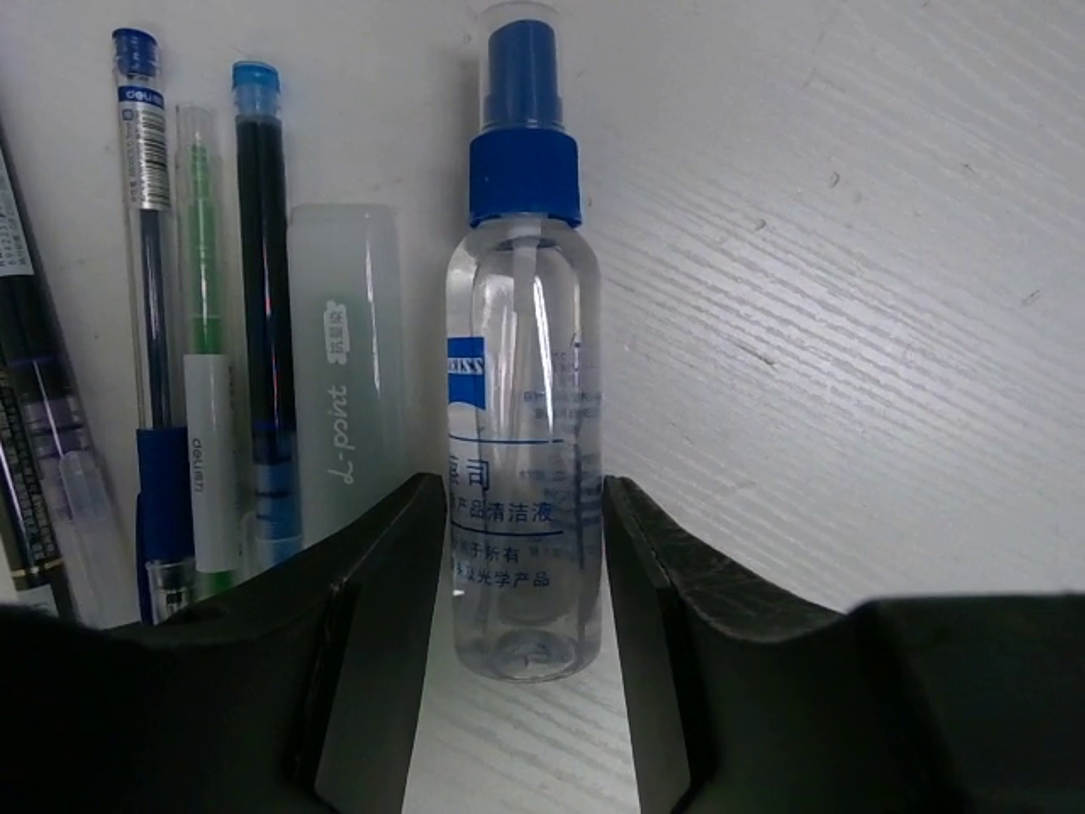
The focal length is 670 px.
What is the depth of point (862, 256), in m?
0.153
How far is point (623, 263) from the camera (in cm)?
15.1
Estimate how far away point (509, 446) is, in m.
0.126
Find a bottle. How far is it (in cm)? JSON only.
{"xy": [523, 340], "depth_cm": 12.6}
